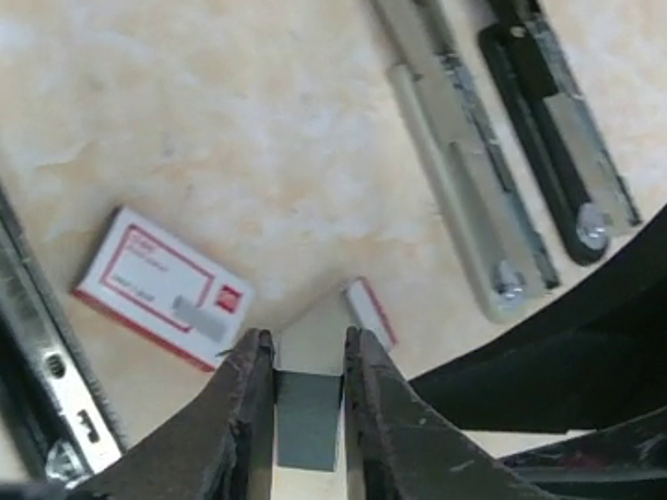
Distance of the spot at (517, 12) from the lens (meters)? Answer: About 0.443 m.
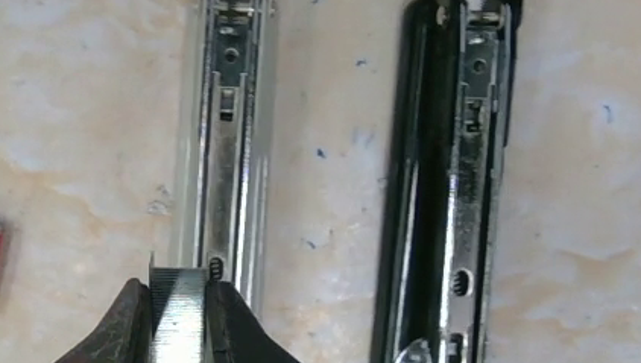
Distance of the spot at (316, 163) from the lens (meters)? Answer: About 0.247 m.
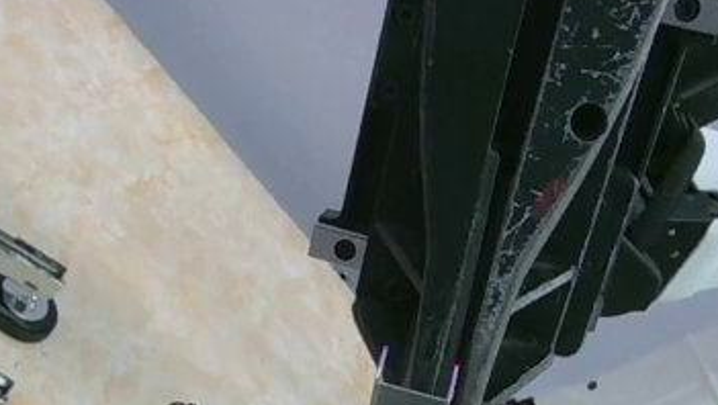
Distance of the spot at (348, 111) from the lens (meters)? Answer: About 0.825 m.
